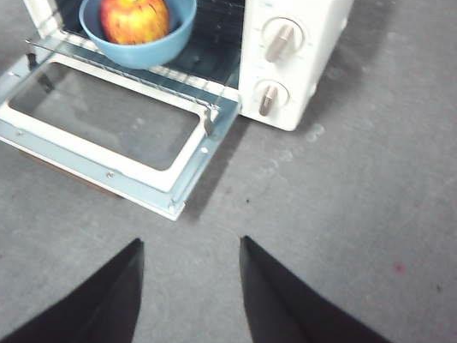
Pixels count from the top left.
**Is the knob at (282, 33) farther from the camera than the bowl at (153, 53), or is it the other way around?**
bowl

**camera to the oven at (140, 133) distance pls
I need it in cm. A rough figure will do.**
48

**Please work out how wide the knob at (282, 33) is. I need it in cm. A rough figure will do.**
4

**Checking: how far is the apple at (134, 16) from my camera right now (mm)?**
387

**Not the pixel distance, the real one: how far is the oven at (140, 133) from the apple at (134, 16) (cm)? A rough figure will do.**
15

